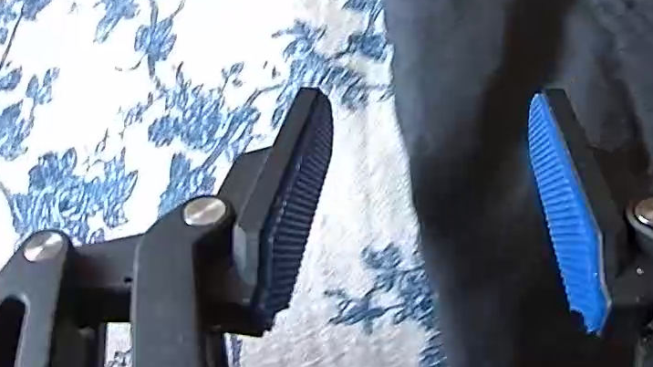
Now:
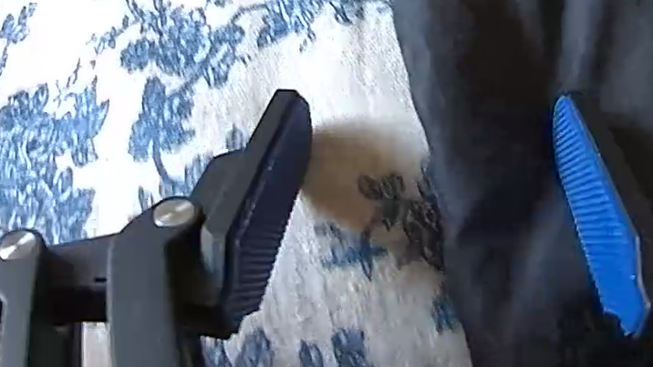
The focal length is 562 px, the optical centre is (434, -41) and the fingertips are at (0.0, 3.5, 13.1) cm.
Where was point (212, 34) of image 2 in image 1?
[231, 113]
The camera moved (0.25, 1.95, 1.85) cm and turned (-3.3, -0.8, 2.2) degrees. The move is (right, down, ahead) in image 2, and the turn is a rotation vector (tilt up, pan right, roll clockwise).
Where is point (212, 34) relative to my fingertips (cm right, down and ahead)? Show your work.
Match in image 1: (231, 113)
Lens distortion: too large to triangulate
Estimated depth: about 14.3 cm
Right of the camera: about -6.0 cm
Down from the camera: about 2.0 cm
From the fingertips = (right, down, depth) - fingertips = (-6.0, 2.0, 14.3) - (0.0, 3.5, 13.1) = (-6.0, -1.5, 1.2) cm
Between the fingers? no
